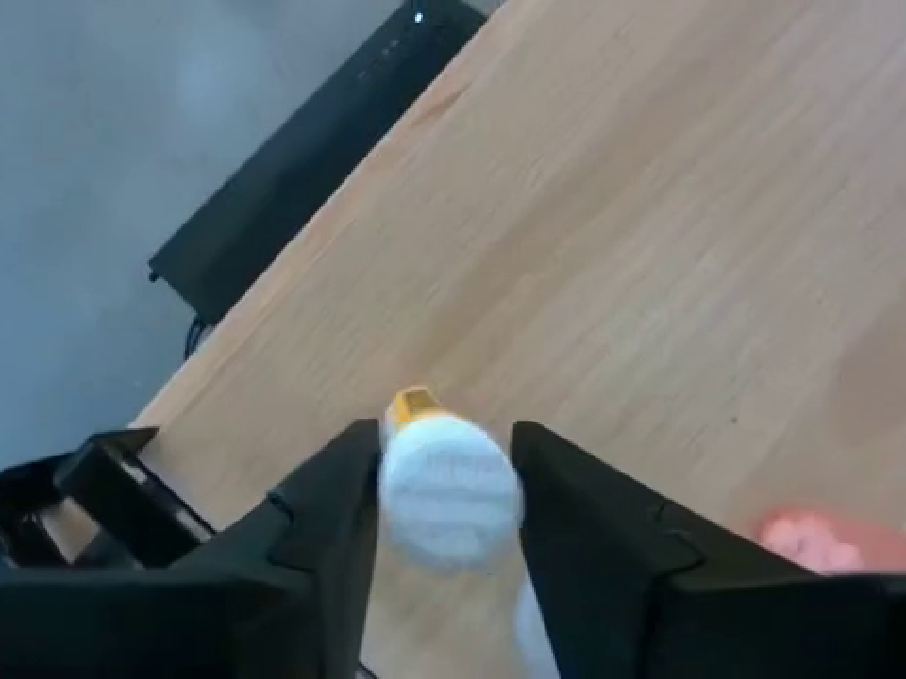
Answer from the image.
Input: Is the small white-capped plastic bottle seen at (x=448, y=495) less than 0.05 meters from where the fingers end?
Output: yes
